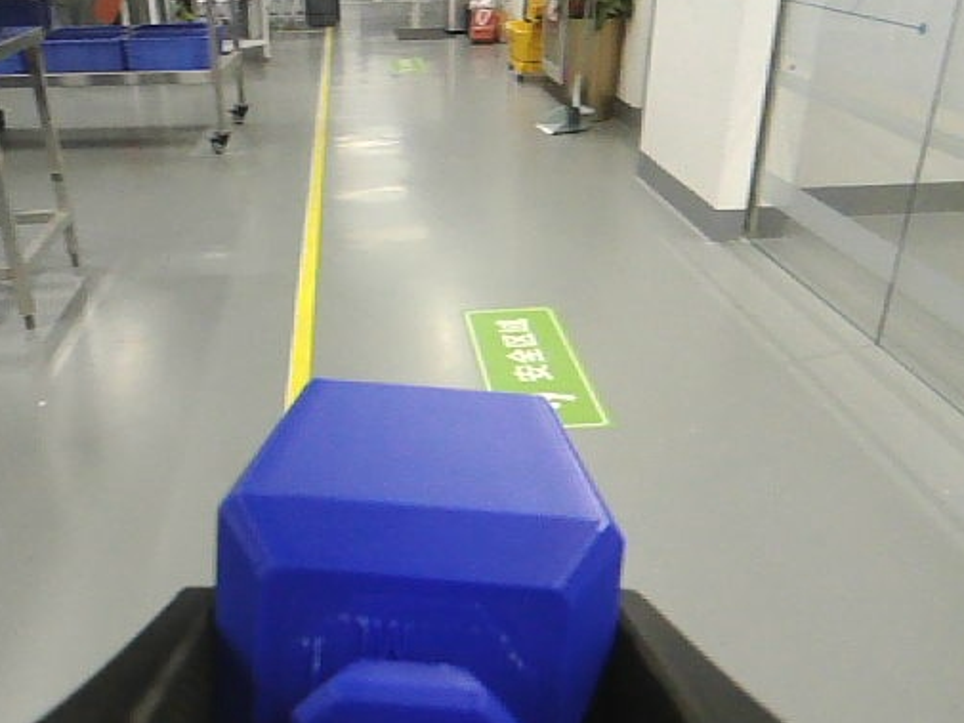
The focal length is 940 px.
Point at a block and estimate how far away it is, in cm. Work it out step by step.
Pixel: (415, 512)
Endpoints: (215, 621), (611, 653)
Size in the image = √((611 − 215)² + (653 − 621)²) = 397 px
Physical size ≈ 4.5 cm
Distance = focal length × physical size ÷ size in the image = 940 × 4.5 ÷ 397 = 10.7 cm
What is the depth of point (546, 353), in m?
2.59
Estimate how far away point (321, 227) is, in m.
3.66
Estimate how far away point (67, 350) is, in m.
2.67
